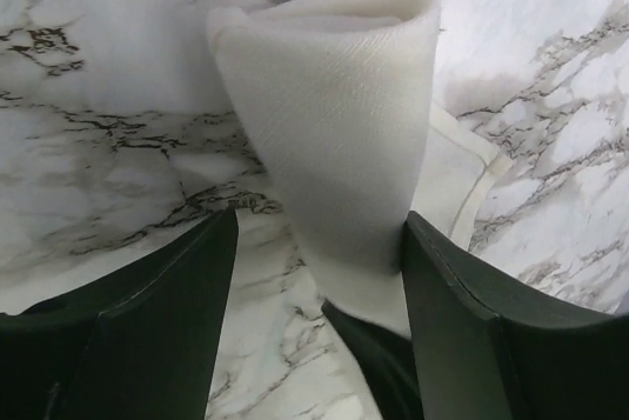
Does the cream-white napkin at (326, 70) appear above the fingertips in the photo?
Yep.

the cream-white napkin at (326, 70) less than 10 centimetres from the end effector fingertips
Yep.

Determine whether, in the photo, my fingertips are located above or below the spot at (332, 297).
Above.

